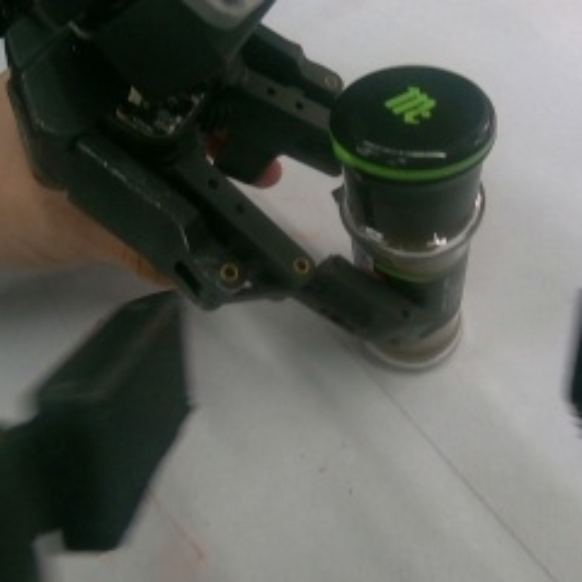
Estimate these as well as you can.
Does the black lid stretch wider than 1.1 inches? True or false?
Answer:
True.
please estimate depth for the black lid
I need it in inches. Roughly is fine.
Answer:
5 inches.
